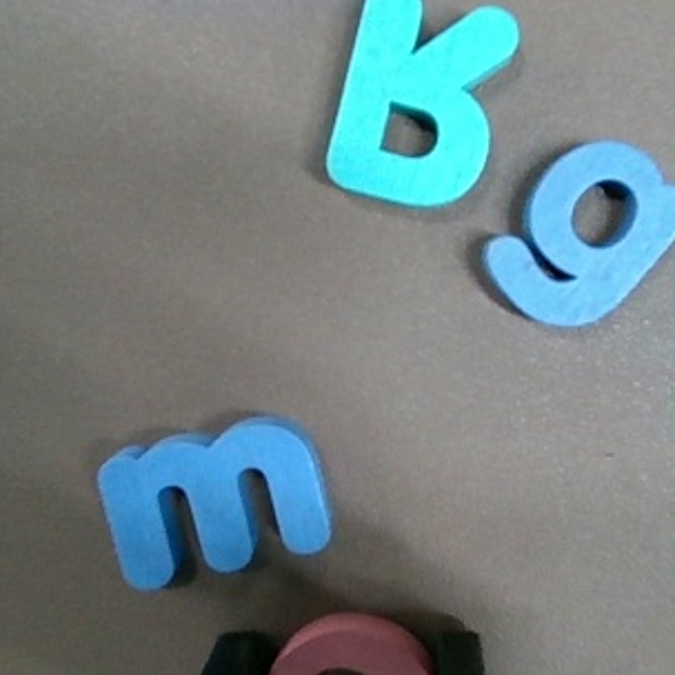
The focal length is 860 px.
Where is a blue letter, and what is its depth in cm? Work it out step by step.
Pixel: (427, 81)
Opposite edges: (346, 79), (486, 115)
Size in the image = √((486 − 346)² + (115 − 79)²) = 145 px
Real size ≈ 2.3 cm
Distance = focal length × real size / size in the image = 860 × 2.3 / 145 = 13.6 cm
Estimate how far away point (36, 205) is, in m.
0.148
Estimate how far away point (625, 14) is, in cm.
14.7
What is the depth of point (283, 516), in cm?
14.7
